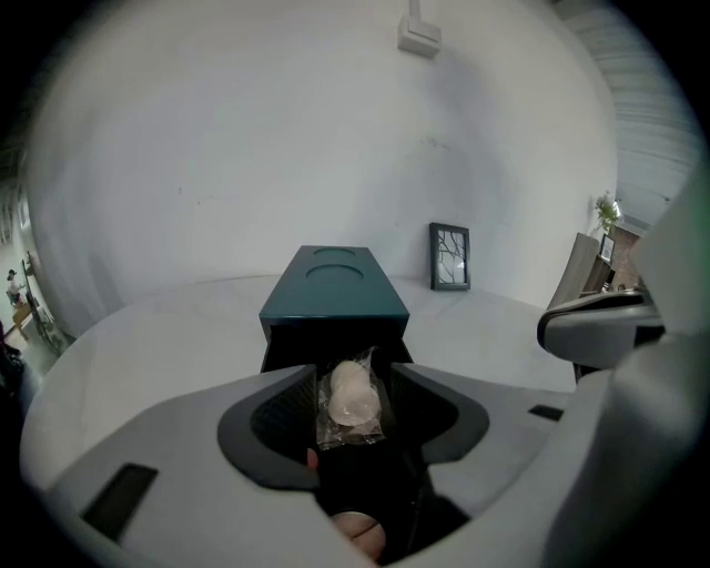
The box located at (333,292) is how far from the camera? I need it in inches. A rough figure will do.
I'd say 8 inches.
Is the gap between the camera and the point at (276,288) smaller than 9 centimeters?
Nope
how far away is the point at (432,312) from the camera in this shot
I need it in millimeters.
Roughly 286 millimeters from the viewpoint.
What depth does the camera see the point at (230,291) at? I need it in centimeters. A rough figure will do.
30 centimeters or so.
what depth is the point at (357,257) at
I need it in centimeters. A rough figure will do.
Maybe 30 centimeters.
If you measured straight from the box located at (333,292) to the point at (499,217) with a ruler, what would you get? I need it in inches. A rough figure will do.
Close to 20 inches.
